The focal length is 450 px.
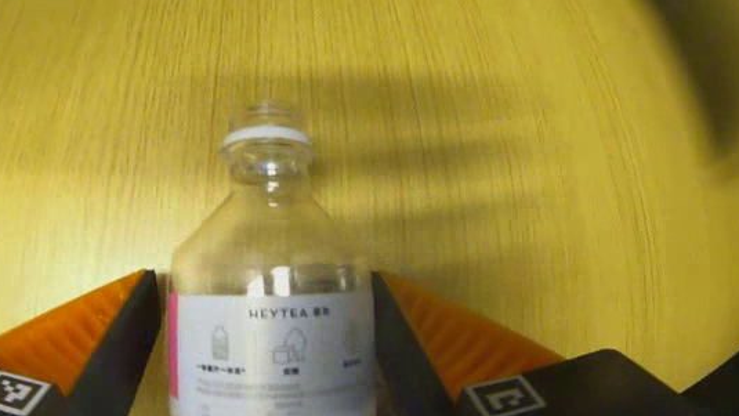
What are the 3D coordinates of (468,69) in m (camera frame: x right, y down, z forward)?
(0.047, -0.067, 0.188)

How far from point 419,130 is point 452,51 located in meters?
0.05

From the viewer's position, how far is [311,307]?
0.353 ft

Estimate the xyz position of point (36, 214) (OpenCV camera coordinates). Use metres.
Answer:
(-0.116, 0.010, 0.126)

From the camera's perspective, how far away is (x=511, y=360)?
0.10 m

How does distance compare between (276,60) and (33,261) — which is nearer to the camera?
(33,261)

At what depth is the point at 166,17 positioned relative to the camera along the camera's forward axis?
15.5 cm

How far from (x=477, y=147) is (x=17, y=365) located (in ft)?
0.58

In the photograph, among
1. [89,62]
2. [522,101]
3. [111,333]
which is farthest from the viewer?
[522,101]

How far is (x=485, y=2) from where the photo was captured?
0.661 feet

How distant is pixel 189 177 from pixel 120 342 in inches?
2.85

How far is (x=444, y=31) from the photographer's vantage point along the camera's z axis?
190mm

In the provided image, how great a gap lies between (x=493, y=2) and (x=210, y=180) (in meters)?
0.17

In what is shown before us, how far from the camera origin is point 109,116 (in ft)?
0.46

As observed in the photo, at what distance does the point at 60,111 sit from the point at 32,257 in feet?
0.22

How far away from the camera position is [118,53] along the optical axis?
0.477ft

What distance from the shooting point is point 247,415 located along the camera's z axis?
0.10 metres

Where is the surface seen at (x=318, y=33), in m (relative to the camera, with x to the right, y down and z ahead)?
(-0.020, -0.083, 0.172)

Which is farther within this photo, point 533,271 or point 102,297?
point 533,271

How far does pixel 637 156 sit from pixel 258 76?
0.20m

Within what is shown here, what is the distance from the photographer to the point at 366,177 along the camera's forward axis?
0.16 meters

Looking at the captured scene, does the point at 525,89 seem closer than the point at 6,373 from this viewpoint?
No

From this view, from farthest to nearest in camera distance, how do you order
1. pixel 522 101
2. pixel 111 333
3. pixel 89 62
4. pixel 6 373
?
pixel 522 101
pixel 89 62
pixel 111 333
pixel 6 373
